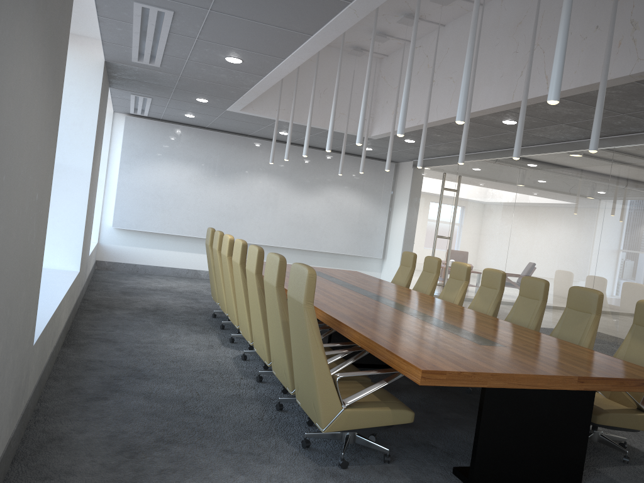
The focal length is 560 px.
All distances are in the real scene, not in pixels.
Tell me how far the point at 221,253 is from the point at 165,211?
5452 millimetres

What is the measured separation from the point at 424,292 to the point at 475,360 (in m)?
4.92

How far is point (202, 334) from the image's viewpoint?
7.55 meters

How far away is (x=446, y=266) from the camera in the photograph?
11.8m

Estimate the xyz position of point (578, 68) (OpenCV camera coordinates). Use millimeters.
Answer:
(2709, -1832, 5896)

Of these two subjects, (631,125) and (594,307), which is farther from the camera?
(631,125)

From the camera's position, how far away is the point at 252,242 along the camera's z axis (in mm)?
13311

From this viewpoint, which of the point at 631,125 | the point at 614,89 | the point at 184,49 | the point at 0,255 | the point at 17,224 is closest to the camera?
the point at 0,255

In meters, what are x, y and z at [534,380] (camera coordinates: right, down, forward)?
(1.45, 0.95, 3.80)

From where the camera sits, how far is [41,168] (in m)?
3.33

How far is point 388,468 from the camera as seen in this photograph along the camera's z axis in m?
4.10

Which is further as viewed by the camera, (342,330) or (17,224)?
(342,330)

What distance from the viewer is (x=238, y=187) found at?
13088mm

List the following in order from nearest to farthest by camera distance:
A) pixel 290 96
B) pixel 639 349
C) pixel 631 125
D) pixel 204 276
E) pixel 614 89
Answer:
pixel 639 349 < pixel 614 89 < pixel 631 125 < pixel 290 96 < pixel 204 276

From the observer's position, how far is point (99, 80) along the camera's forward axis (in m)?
7.55

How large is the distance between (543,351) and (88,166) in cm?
614

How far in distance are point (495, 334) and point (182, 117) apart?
8.73 m

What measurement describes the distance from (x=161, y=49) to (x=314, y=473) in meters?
5.08

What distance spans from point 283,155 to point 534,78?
766cm

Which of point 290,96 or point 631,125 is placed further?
point 290,96

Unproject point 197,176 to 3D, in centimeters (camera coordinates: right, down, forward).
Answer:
(-286, -149, 1276)

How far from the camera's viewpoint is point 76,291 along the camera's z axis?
24.6 ft

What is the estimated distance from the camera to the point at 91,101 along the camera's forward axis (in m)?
7.55
